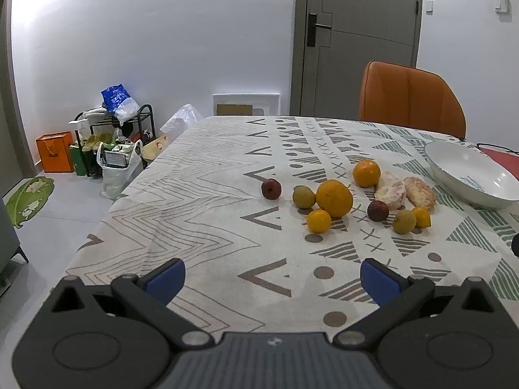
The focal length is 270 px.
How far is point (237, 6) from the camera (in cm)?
137.3
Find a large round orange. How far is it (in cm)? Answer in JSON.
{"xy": [334, 198], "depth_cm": 27.9}
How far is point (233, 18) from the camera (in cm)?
141.9
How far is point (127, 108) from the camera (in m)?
1.551
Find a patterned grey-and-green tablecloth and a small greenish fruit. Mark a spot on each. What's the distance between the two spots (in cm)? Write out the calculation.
Patterned grey-and-green tablecloth: pixel (212, 209), depth ≈ 29.6 cm
Small greenish fruit: pixel (303, 197), depth ≈ 30.0 cm
Gap across the image ≈ 10.4 cm
Depth gap = 30.0 - 29.6 = 0.4 cm
Distance = sqrt(gap across the image^2 + depth gap^2) = sqrt(10.4^2 + 0.4^2) = 10.4 cm
